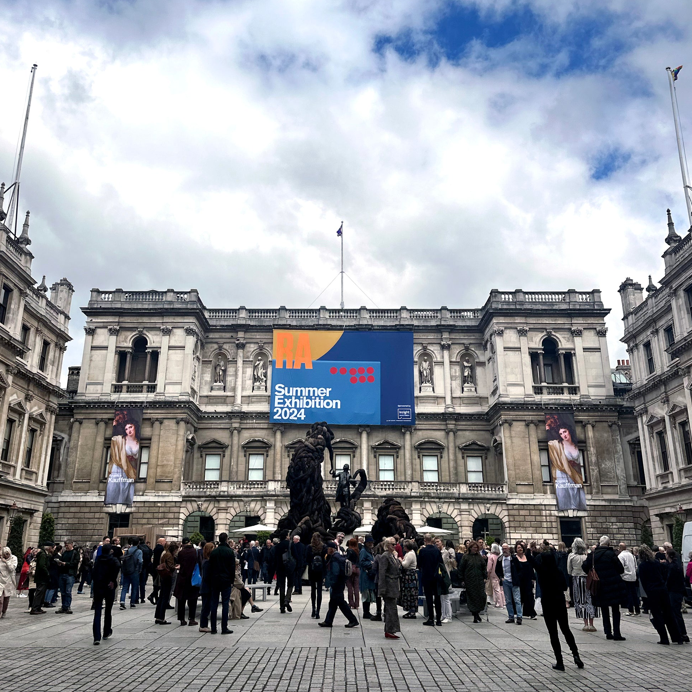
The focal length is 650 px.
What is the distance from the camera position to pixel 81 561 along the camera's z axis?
928 inches

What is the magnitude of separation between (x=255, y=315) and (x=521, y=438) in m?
21.6

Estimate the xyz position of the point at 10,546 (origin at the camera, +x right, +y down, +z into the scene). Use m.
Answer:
(-16.47, 9.84, 31.55)

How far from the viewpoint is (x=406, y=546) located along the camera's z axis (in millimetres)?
15227

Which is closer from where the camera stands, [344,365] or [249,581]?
[249,581]

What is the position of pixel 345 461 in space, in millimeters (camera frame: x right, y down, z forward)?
(-66, 8237, 45890)

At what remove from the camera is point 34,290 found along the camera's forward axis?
117ft

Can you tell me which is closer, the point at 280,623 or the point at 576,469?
the point at 280,623

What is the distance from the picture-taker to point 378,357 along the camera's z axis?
4547 centimetres

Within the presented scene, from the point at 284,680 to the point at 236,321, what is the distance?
41.4 m

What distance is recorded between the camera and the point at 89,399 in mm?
44842

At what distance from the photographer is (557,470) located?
42167 mm

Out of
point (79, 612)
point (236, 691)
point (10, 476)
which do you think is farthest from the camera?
point (10, 476)

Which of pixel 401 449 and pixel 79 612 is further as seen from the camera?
pixel 401 449

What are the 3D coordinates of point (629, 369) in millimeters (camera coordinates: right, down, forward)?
(23175, 1911, 53044)

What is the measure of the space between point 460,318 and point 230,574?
128 feet

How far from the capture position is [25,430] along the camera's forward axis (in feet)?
113

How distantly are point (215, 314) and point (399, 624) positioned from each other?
38.8m

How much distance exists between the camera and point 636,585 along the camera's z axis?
59.1 feet

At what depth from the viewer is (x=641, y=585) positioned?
15.7 metres

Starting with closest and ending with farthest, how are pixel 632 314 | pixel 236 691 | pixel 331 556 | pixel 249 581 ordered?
1. pixel 236 691
2. pixel 331 556
3. pixel 249 581
4. pixel 632 314

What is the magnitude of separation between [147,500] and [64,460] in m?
7.09

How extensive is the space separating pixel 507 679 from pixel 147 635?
24.1ft
